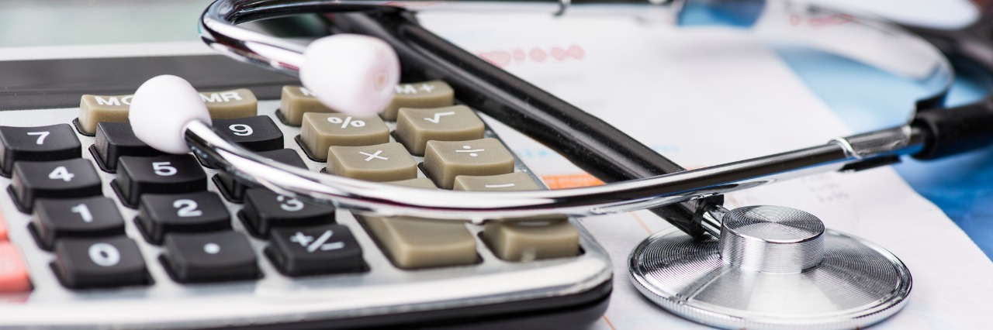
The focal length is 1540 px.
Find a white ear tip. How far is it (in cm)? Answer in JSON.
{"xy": [351, 73], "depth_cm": 21.8}
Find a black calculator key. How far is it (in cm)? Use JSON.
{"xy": [209, 256], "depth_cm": 22.1}
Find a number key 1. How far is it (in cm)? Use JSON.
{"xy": [75, 219], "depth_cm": 22.7}
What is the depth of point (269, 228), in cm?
23.2
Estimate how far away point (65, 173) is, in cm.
24.2
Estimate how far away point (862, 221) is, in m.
0.293
